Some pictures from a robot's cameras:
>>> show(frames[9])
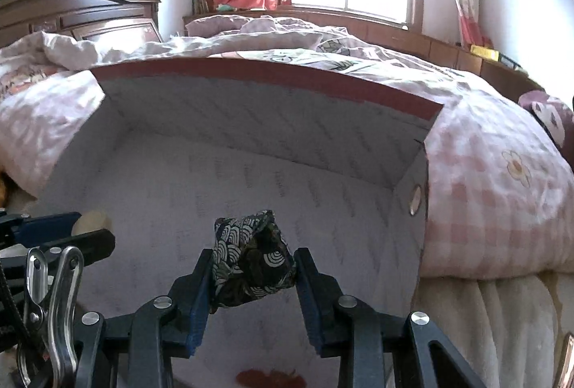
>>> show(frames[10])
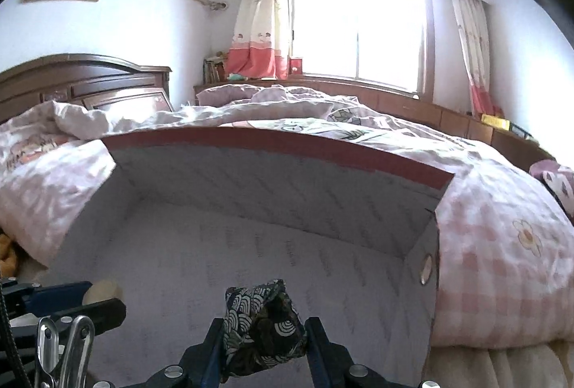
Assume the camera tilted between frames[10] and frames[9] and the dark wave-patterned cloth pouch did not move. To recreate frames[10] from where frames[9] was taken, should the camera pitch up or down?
up

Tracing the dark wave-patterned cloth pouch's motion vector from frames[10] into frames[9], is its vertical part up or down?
up

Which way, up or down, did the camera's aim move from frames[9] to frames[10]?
up

